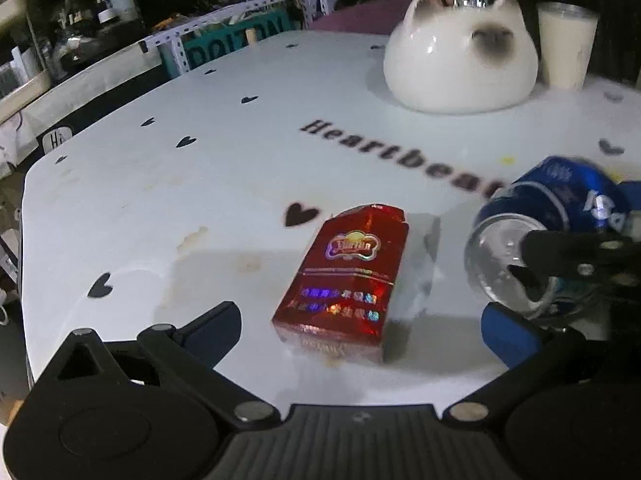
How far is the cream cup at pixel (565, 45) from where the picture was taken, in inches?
roughly 13.4 inches

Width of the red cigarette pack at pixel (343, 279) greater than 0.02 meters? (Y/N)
Y

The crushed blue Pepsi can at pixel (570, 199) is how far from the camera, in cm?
roughly 16.5 centimeters

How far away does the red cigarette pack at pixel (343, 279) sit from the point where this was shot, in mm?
roughly 177 millimeters

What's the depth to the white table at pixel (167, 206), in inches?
roughly 11.6 inches

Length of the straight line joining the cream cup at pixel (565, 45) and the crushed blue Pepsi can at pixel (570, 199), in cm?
roughly 29.1 centimeters

